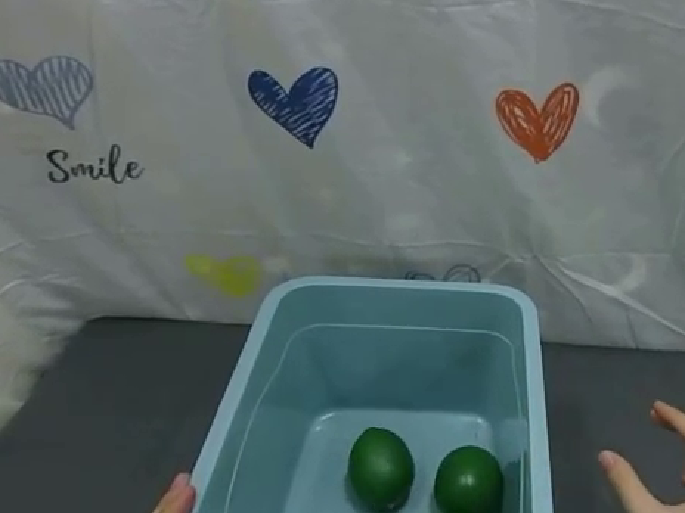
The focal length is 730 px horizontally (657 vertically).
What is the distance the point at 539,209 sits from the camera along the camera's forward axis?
2.112ft

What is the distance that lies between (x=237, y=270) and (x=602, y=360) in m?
0.416

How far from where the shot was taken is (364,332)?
695 mm

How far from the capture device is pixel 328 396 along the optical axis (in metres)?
0.719

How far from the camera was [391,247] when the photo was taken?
726 mm

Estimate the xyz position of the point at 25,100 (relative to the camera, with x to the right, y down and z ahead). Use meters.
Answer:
(-0.256, -0.144, 0.666)

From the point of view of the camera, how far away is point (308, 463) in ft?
2.213

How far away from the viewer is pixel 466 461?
0.617m

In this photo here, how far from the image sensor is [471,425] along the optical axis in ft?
2.339

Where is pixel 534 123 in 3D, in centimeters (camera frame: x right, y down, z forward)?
(16.0, -12.4, 59.4)

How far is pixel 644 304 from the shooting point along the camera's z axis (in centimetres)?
73.6

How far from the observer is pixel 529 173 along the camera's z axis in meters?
0.624

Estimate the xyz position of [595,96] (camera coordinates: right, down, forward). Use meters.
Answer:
(0.210, -0.149, 0.579)
